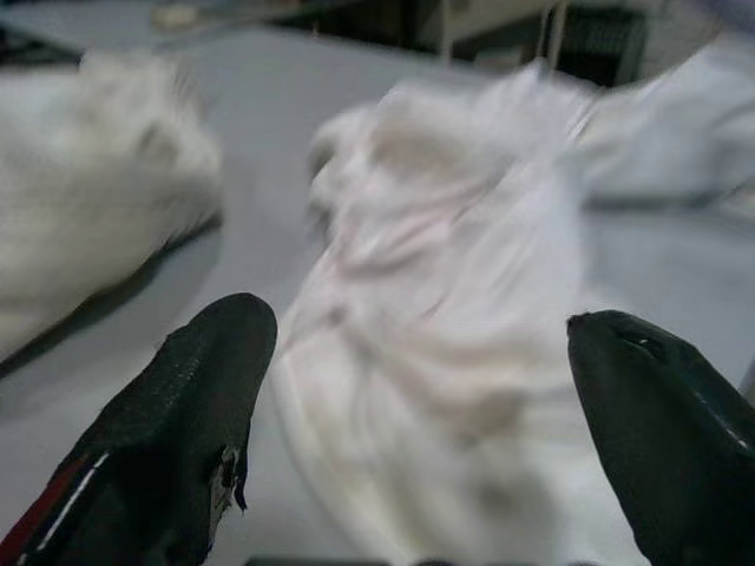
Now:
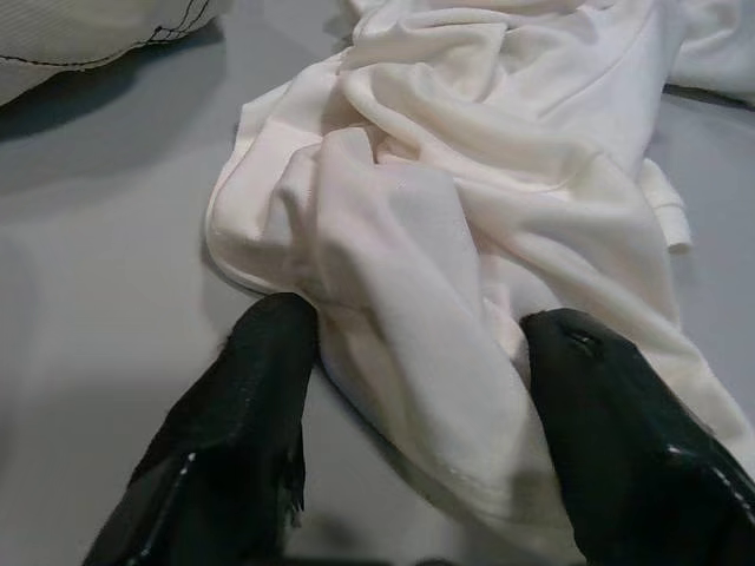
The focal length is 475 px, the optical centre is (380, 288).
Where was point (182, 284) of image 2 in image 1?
hidden
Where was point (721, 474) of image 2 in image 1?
on the gripper
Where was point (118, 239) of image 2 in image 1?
hidden
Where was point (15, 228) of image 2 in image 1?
[66, 401]
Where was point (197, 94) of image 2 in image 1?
[197, 278]
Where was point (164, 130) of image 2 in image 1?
[169, 311]
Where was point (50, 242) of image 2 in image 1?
[84, 410]
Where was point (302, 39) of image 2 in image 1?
[282, 214]
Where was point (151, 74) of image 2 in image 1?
[168, 266]
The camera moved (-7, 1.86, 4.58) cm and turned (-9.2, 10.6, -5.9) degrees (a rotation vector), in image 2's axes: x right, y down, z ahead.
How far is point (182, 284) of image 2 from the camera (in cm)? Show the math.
In image 1: hidden, so can't triangulate
Depth by eye ≈ 12.2 cm
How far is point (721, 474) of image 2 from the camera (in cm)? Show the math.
In image 1: it moves with the camera, so can't triangulate
Depth by eye ≈ 5.8 cm
